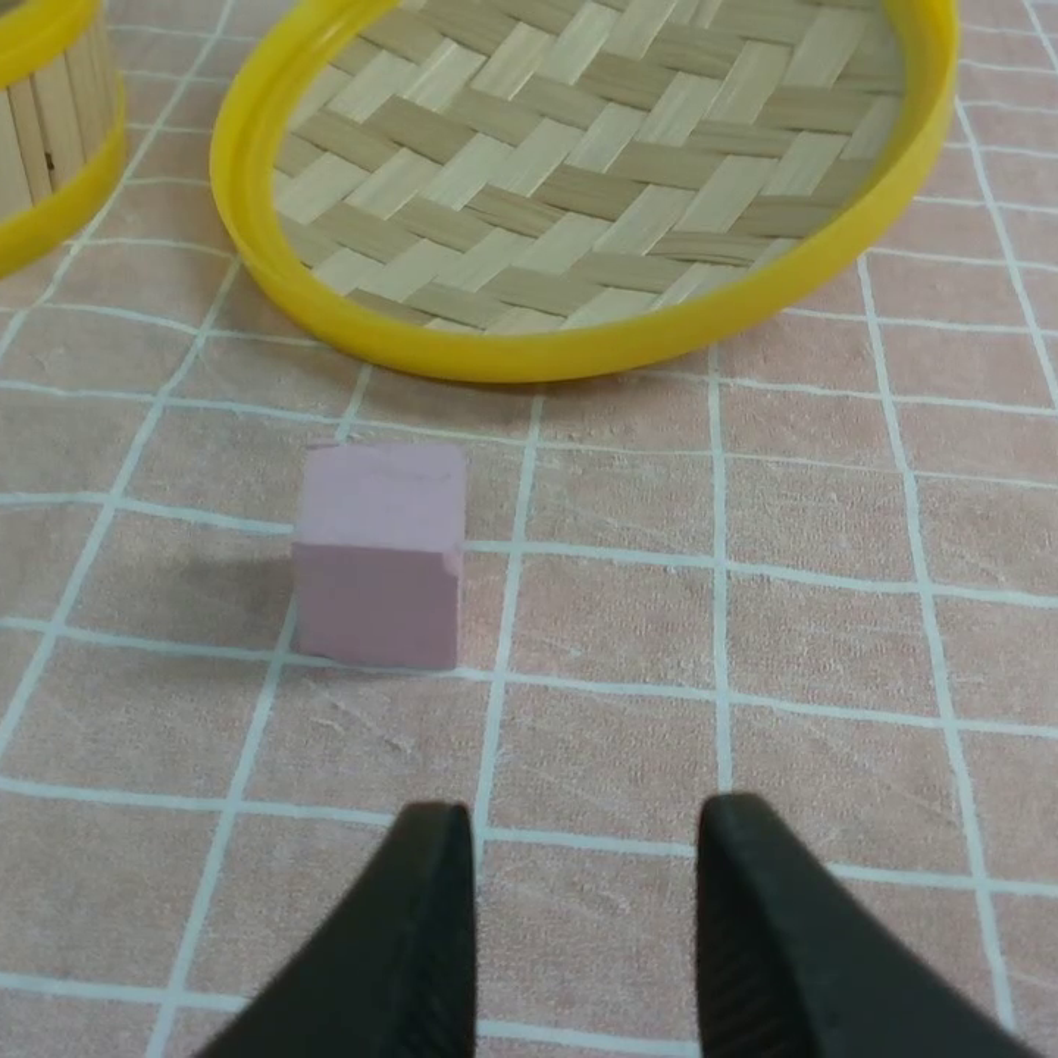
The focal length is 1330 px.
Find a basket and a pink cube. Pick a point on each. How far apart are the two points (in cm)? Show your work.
Basket: pixel (541, 185), depth ≈ 42.3 cm
Pink cube: pixel (378, 545), depth ≈ 26.9 cm
Offset across the image ≈ 12.0 cm
Depth offset = 42.3 − 26.9 = 15.4 cm
Straight-line distance = √(offset across the image² + depth offset²) = √(12.0² + 15.4²) = 19.5 cm
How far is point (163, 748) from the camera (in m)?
0.273
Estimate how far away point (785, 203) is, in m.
0.355
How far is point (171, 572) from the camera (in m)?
0.310
